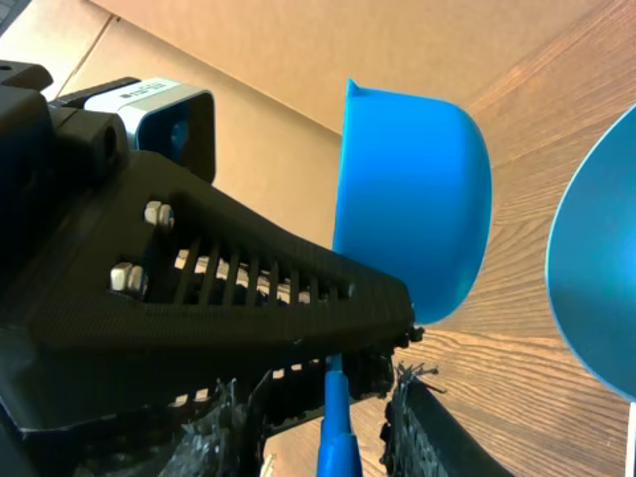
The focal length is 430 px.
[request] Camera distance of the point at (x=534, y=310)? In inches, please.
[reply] around 14.7 in
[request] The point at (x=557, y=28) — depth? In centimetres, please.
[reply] around 49.3 cm
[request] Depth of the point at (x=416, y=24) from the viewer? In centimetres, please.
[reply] around 57.2 cm
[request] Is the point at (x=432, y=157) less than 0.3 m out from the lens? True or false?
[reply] true
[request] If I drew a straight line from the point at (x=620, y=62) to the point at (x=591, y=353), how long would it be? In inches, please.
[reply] around 12.8 in
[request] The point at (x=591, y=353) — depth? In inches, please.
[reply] around 7.9 in
